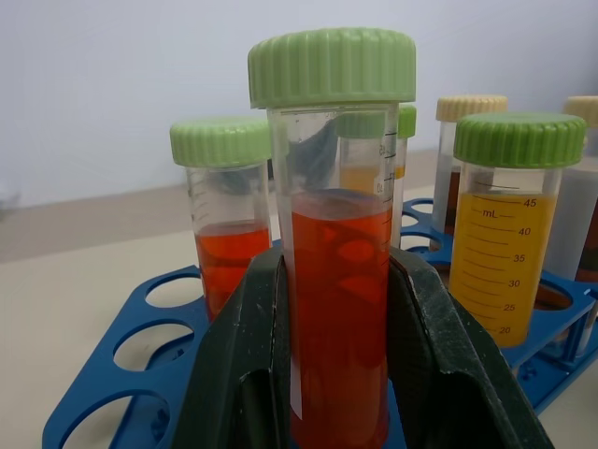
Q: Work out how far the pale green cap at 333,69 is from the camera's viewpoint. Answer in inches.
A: 2.5 in
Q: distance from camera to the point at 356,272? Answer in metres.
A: 0.075 m
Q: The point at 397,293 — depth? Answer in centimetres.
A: 7.7 cm
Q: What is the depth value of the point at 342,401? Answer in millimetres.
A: 84 mm
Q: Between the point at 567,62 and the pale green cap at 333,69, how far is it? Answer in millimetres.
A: 975 mm
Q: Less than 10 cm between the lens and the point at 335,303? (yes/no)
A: yes
